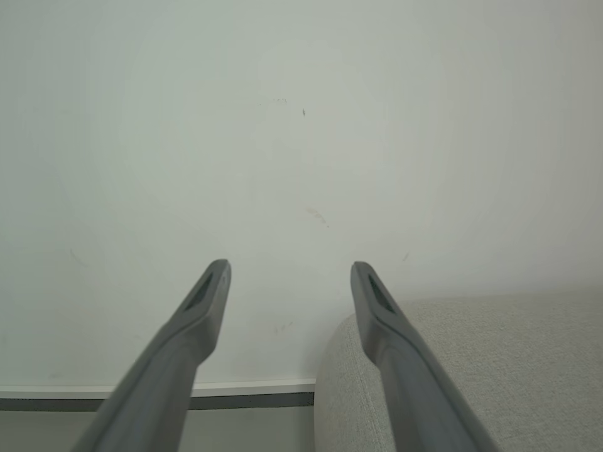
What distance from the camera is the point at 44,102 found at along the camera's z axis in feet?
1.461

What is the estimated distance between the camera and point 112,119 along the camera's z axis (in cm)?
45.8

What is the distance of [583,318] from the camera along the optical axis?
339 mm

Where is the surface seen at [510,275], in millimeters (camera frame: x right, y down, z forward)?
(389, 91, 567)

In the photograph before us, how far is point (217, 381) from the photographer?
0.621 meters

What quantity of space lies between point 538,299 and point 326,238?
0.312m

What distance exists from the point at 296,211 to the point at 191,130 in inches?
8.00

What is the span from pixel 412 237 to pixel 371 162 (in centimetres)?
15.1

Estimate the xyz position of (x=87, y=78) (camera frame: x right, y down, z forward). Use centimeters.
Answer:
(-30.7, -21.2, 44.0)

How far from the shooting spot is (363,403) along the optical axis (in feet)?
0.966

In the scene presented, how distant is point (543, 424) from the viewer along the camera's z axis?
0.224 metres

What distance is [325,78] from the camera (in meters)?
0.456

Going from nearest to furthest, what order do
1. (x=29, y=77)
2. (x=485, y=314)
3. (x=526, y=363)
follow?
(x=526, y=363)
(x=485, y=314)
(x=29, y=77)

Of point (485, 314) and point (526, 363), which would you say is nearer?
point (526, 363)

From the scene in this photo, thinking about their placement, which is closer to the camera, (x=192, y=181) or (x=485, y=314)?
(x=485, y=314)

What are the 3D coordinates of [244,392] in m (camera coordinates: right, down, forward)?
(-0.121, 0.348, 0.614)

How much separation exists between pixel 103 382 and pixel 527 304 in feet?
2.553

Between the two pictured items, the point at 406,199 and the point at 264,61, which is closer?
the point at 264,61

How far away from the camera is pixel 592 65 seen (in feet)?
1.515

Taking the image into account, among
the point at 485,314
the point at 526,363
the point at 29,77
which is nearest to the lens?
the point at 526,363

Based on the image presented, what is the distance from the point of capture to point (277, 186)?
1.642ft

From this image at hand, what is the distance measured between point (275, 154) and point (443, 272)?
1.207 ft

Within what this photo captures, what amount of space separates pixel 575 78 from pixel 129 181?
70.3 centimetres
